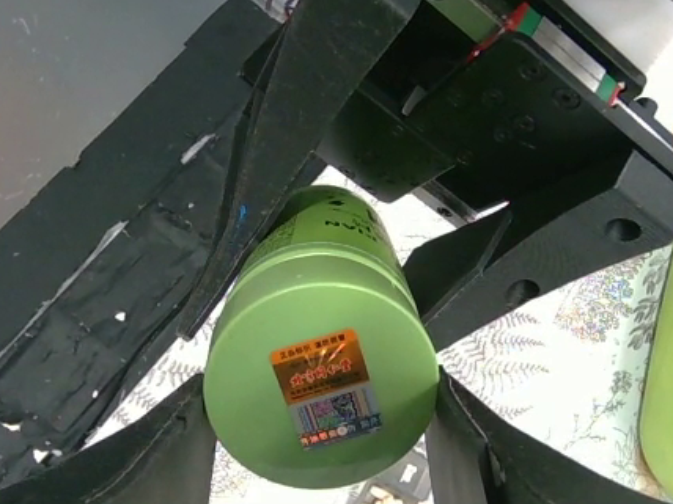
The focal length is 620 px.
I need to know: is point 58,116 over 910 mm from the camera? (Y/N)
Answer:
N
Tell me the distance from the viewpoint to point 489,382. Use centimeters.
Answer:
44.5 cm
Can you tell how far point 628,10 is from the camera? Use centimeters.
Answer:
13.3 cm
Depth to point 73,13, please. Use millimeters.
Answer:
450 mm
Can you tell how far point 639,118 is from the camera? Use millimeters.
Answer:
149 mm
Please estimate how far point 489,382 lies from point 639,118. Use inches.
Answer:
12.8 in
